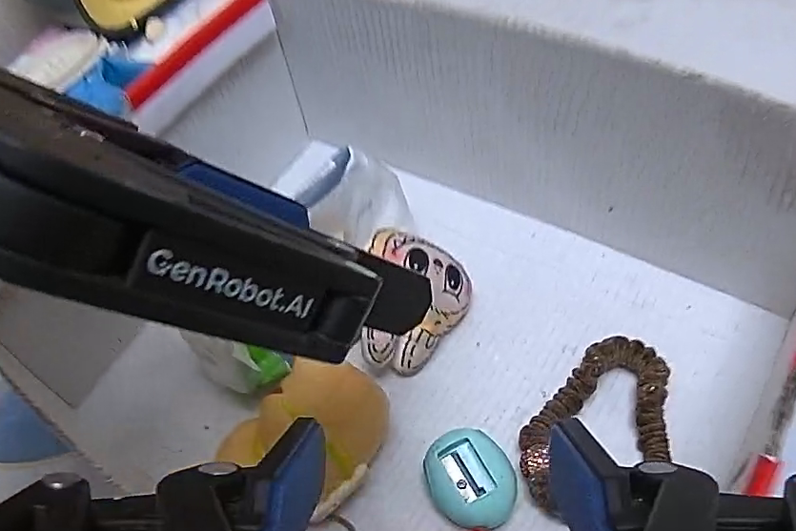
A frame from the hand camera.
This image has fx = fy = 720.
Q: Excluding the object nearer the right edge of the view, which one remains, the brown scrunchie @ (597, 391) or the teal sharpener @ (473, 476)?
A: the teal sharpener
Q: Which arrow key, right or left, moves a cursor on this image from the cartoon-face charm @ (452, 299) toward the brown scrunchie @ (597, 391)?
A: right
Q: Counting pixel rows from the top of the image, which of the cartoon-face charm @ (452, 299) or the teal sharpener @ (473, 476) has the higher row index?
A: the teal sharpener
